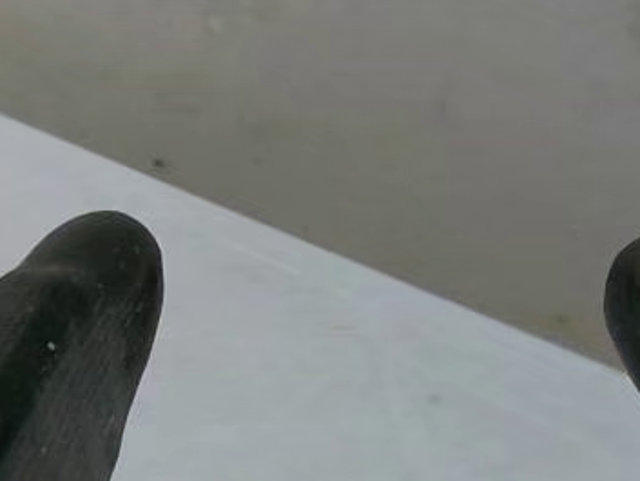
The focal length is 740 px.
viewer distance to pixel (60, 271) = 8 centimetres
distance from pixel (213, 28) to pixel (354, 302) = 32 centimetres
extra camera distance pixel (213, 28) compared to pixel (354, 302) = 24 centimetres
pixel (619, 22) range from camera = 40 centimetres
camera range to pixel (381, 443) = 25 centimetres
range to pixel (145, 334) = 10 centimetres
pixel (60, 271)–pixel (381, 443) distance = 19 centimetres
